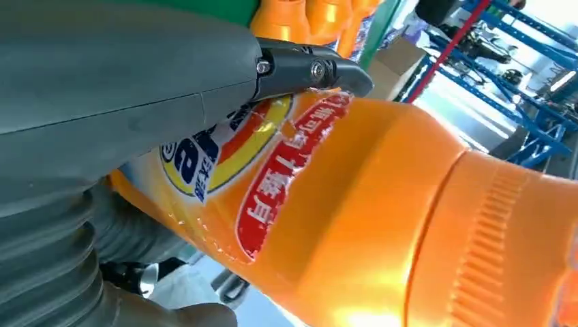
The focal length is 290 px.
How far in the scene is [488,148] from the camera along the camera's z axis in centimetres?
474.3
